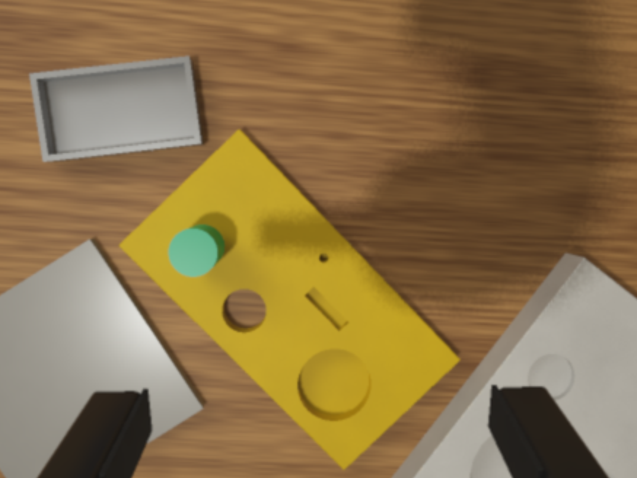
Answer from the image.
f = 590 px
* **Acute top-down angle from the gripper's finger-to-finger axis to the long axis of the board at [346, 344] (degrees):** 47 degrees
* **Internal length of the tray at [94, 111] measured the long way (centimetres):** 7.0 cm
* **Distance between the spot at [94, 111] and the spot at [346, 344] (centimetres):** 17.1 cm
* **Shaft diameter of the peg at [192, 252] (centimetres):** 2.2 cm
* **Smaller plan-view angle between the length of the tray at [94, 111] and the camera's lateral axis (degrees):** 7 degrees
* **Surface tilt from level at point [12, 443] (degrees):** 0 degrees
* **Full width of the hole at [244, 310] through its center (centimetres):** 2.2 cm
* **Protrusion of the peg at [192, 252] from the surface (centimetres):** 2.8 cm
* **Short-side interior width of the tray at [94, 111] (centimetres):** 3.6 cm
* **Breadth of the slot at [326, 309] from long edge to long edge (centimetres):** 0.7 cm
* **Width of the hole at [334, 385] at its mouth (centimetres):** 3.8 cm
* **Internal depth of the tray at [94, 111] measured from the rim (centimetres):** 0.8 cm
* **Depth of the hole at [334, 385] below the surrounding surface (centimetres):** 0.8 cm
